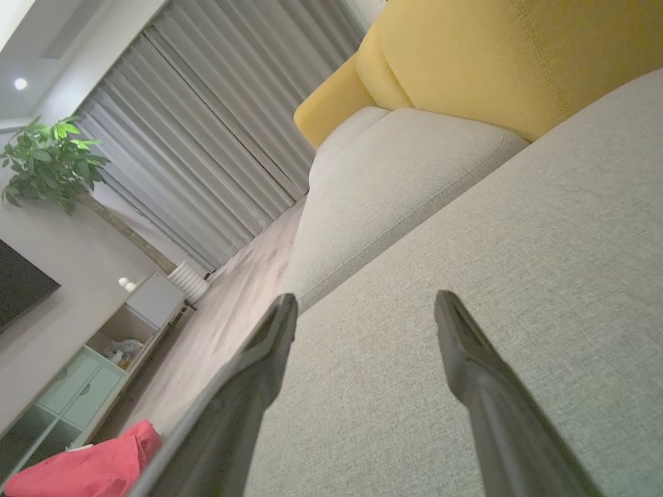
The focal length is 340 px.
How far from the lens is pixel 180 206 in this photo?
376.8 centimetres

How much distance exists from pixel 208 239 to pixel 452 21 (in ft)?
11.99

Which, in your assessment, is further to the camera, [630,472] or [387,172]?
[387,172]

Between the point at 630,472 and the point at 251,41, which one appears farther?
the point at 251,41

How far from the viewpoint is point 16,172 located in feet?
9.41

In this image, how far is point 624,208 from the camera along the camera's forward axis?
8.51 inches

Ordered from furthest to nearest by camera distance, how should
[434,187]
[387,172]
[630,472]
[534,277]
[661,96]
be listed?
[387,172] → [434,187] → [661,96] → [534,277] → [630,472]

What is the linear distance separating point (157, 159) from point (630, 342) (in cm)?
402.6

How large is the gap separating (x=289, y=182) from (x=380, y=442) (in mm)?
3561

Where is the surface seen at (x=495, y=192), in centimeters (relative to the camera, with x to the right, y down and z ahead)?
(17.8, -6.0, 36.0)

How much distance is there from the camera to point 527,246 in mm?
251

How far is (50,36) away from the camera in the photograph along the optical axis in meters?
2.85

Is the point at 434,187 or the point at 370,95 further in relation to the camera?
the point at 370,95

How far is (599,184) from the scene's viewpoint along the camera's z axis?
252 millimetres

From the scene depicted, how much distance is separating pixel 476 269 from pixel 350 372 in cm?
13.5

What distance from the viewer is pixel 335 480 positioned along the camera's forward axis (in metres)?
0.21

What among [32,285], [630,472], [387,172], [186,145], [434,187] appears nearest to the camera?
[630,472]

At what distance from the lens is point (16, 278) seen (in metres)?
2.31

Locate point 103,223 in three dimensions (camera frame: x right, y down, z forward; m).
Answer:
(-2.097, -0.227, 3.327)

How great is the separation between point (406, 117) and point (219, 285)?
8.164 ft

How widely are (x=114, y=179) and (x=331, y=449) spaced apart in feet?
13.67

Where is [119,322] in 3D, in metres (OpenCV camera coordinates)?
(-1.547, 0.548, 2.573)

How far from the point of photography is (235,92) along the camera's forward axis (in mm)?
3354
